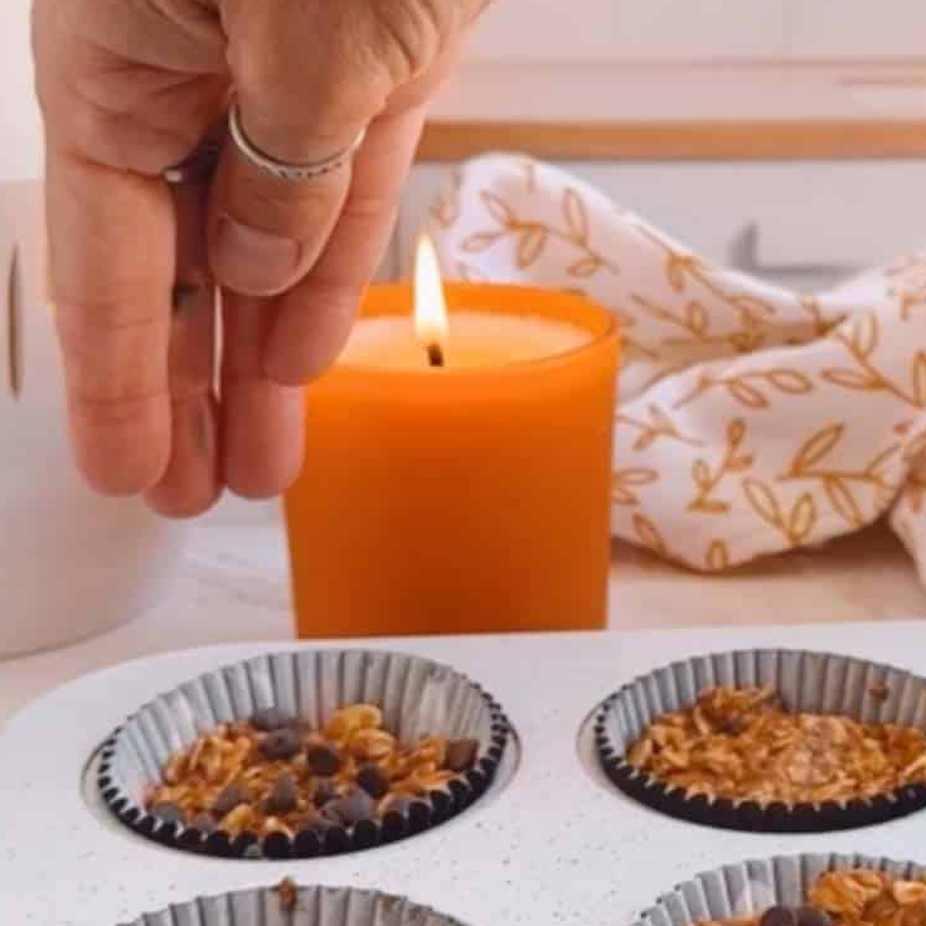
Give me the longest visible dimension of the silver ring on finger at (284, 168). roughly 1.8 cm
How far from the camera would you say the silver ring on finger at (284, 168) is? roughly 50.2 cm
